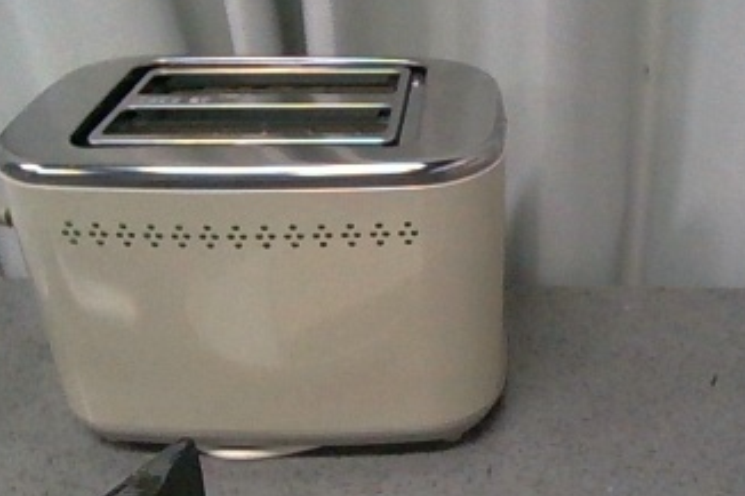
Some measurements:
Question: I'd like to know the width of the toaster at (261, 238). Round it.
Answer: 23 centimeters

